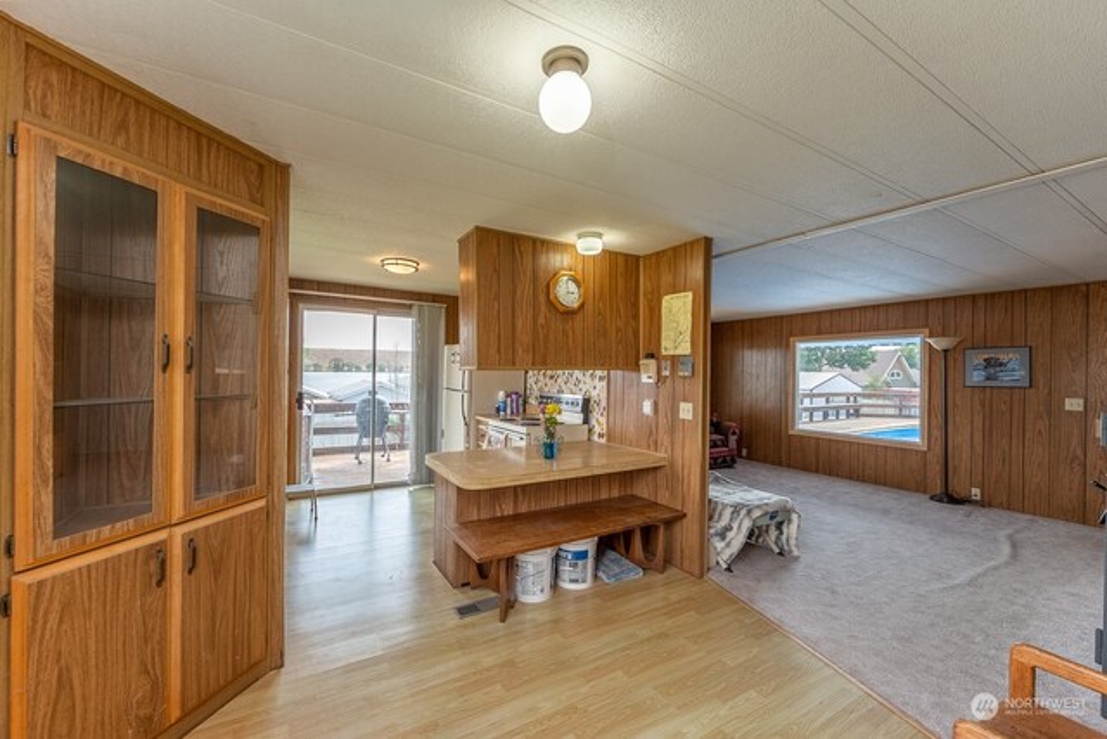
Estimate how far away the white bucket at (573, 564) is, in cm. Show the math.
Endpoints: (576, 540), (576, 590)
Physical size ≈ 33.5 cm
Size in the image = 590 - 540 = 50 px
Focal length ≈ 460 px
Depth = focal length × physical size / size in the image = 460 × 33.5 / 50 = 308.2 cm
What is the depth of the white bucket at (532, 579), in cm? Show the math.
Endpoints: (534, 550), (534, 603)
Physical size ≈ 33.7 cm
Size in the image = 603 - 550 = 53 px
Depth = focal length × physical size / size in the image = 460 × 33.7 / 53 = 292.5 cm
